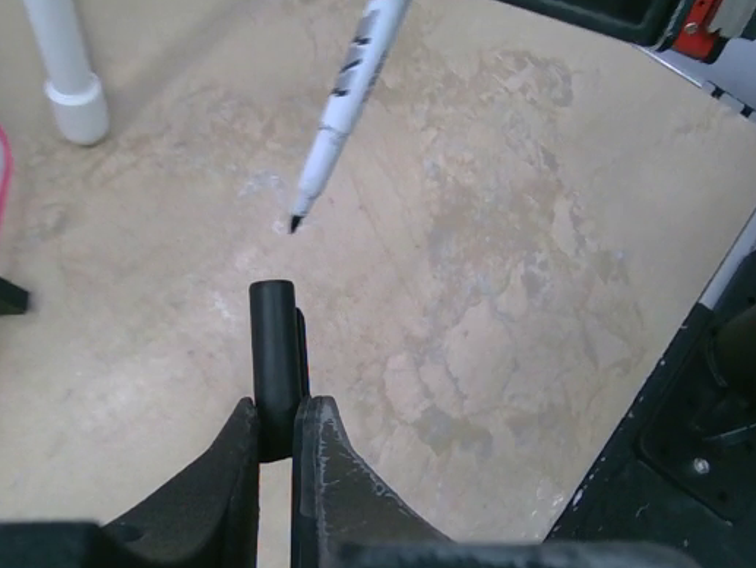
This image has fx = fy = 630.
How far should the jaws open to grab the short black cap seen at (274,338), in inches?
0.5 in, roughly.
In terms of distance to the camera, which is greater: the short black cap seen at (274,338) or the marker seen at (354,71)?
I'd go with the marker.
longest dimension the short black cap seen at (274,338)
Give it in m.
I'd say 0.040 m.
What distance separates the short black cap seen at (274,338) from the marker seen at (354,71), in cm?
Somewhere around 7.8 cm.
